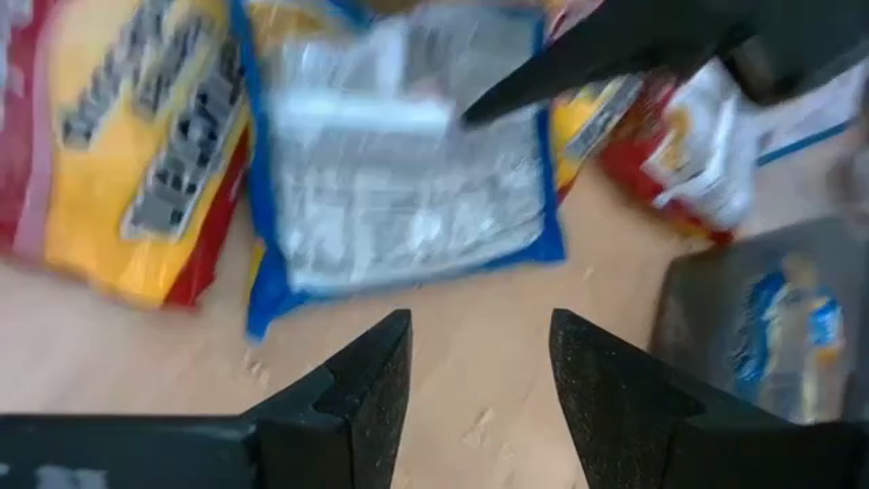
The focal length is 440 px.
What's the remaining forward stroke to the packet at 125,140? It's 22 millimeters.
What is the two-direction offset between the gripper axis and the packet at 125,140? About 94 millimeters left and 43 millimeters up.
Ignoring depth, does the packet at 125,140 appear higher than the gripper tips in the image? Yes.
